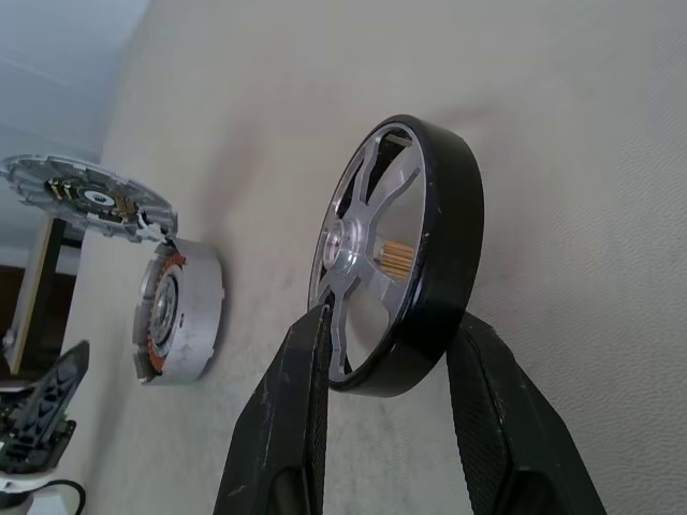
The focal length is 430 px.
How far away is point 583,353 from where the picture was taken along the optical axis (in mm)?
97

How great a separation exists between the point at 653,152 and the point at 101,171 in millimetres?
232

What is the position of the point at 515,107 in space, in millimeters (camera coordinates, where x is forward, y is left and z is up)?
(124, -52, 44)

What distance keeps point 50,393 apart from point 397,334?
34.1 cm

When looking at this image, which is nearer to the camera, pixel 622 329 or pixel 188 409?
pixel 622 329

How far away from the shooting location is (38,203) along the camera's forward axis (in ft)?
0.782

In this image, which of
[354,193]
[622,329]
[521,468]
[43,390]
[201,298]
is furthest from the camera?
[43,390]

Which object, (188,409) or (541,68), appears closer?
(541,68)

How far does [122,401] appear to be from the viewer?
35.4 centimetres

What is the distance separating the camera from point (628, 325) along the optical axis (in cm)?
9.1

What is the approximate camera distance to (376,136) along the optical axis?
119 millimetres

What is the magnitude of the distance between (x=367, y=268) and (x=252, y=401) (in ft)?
0.176

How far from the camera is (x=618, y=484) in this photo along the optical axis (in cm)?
8.6

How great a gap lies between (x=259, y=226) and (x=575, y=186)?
0.169 m

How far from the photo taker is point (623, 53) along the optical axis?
0.342 ft

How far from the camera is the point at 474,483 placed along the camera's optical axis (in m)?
0.073

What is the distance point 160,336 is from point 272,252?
8.7cm

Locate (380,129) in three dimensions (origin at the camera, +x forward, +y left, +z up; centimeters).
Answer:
(11.7, -1.2, 3.5)

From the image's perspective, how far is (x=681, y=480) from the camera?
0.261 ft

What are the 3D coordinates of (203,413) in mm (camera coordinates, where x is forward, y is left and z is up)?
(242, 78, -91)

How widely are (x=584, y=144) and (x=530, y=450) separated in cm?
8.0

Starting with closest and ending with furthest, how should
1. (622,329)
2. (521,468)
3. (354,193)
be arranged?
1. (521,468)
2. (622,329)
3. (354,193)

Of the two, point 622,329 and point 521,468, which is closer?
point 521,468
